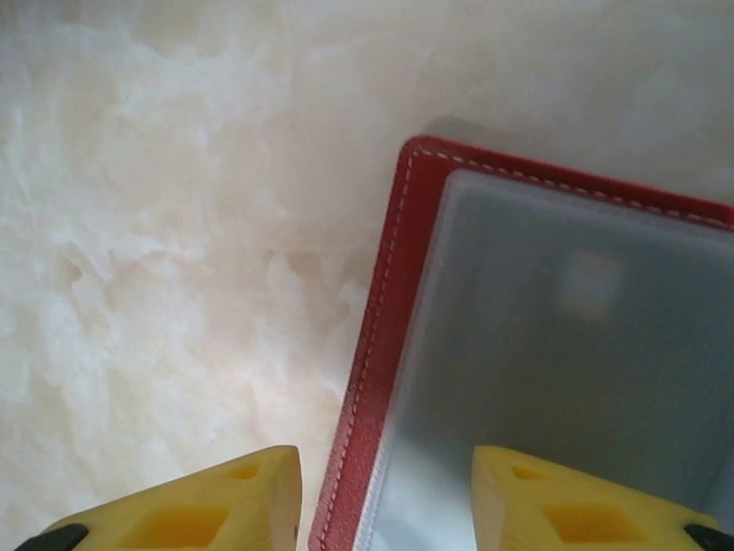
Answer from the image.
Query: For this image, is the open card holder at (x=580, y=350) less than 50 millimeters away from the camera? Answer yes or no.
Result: no
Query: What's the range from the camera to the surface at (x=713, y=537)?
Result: ~59 millimeters
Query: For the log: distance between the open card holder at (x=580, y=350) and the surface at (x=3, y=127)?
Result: ~200 millimeters
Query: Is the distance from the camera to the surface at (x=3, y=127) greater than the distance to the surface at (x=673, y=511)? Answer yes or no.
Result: yes
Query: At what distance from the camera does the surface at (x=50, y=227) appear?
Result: ~176 millimeters
